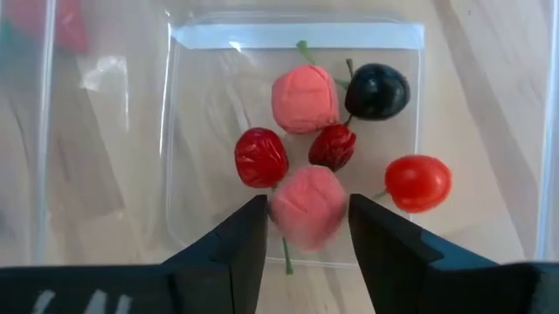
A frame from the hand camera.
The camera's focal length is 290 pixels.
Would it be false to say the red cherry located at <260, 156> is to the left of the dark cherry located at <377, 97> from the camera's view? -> no
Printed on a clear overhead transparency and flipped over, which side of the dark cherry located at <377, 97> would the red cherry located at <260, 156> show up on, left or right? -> right
